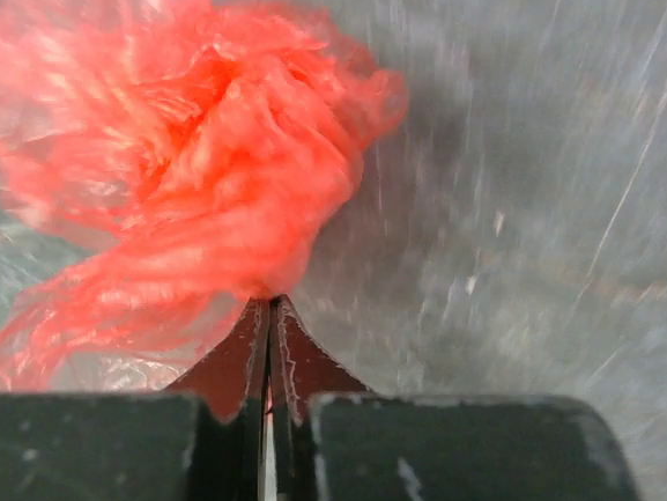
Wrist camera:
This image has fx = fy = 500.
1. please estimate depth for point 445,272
0.189 m
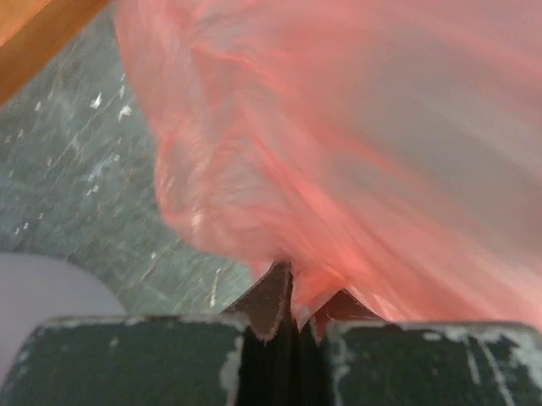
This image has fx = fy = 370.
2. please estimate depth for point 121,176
0.323 m
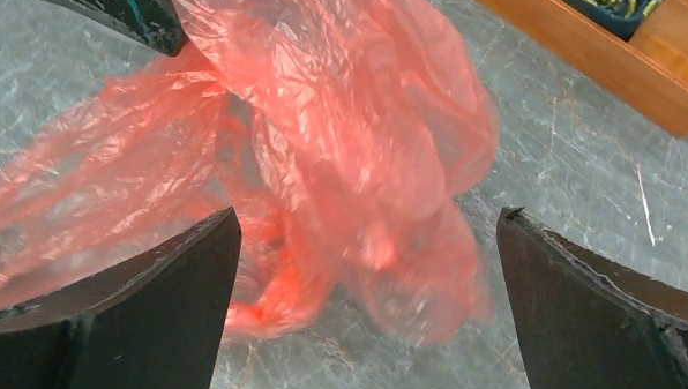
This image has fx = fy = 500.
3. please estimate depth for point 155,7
0.128 m
